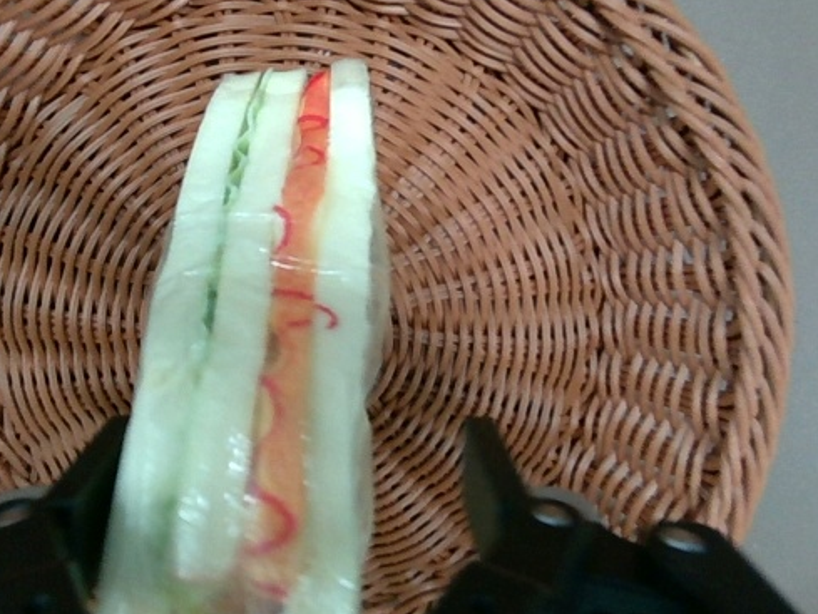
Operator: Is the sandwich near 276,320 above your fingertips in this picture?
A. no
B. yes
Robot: B
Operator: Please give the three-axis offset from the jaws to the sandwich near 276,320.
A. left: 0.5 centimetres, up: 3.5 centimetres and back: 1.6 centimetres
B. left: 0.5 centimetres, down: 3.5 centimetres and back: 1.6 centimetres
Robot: A
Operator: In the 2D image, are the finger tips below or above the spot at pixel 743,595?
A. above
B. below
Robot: A
